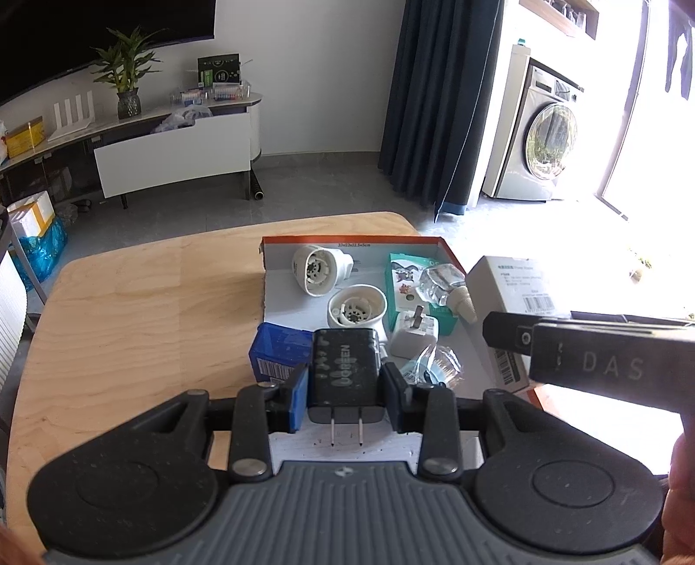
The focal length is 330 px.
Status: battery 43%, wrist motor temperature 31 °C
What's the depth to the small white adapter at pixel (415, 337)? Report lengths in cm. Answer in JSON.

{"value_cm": 28.5}

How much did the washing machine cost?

Can't tell from the photo.

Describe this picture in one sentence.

A black gripper holds a black plug-in charger over an open box of small electrical items on a wooden table, with a TV, a dark curtain and a washing machine in the room behind.

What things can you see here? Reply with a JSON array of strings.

["black gripper", "black charger", "open box with orange edges", "white round sockets", "white plug adapter", "small blue box", "green packet", "white and grey box", "wooden table", "potted plant", "TV", "white router", "dark blue curtain", "washing machine"]

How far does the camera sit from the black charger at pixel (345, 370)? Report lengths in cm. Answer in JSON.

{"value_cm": 14.1}

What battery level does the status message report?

The battery level is 43%.

